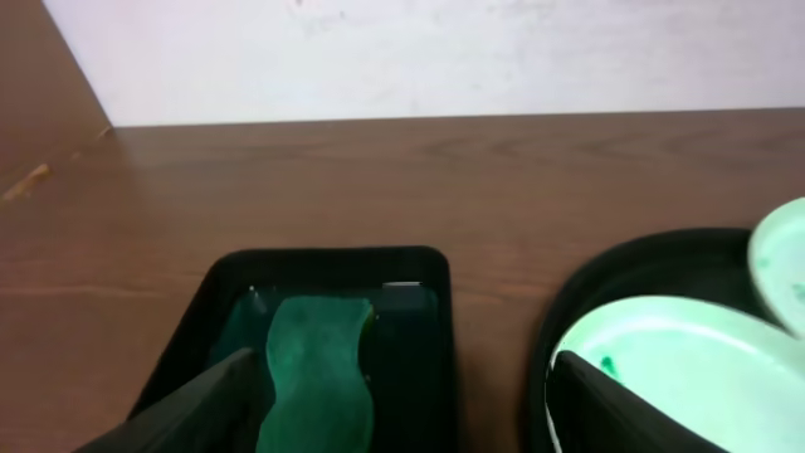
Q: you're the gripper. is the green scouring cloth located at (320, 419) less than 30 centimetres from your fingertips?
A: Yes.
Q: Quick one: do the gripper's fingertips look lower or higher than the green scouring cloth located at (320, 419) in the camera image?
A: Higher.
